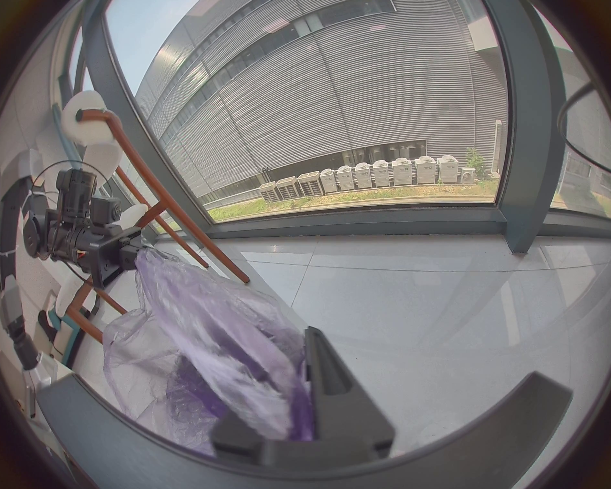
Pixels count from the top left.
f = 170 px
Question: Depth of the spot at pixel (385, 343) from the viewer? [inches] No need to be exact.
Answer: 12 inches.

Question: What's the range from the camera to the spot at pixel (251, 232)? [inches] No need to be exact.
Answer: 31 inches.

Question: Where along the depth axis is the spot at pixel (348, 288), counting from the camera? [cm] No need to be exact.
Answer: 44 centimetres.

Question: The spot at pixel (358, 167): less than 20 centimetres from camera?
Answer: No.

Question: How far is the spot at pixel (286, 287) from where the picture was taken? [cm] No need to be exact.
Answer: 51 centimetres.

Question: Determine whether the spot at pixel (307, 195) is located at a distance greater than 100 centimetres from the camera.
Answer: No.

